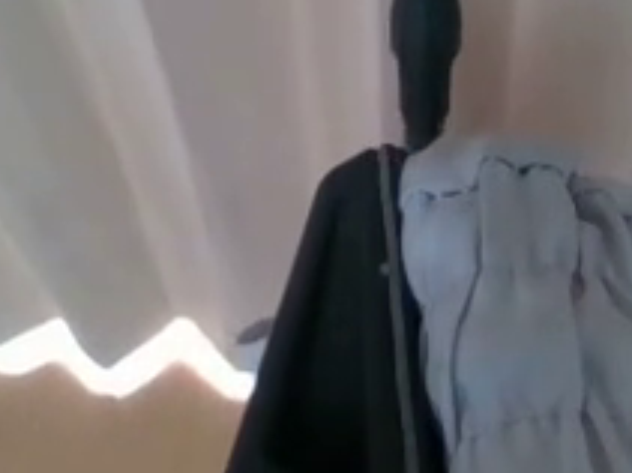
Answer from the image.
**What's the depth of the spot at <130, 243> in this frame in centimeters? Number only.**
121

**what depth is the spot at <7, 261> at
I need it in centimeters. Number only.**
128

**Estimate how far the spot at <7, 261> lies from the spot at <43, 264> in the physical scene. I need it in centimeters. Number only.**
9

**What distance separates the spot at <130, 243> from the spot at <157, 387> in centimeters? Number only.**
25

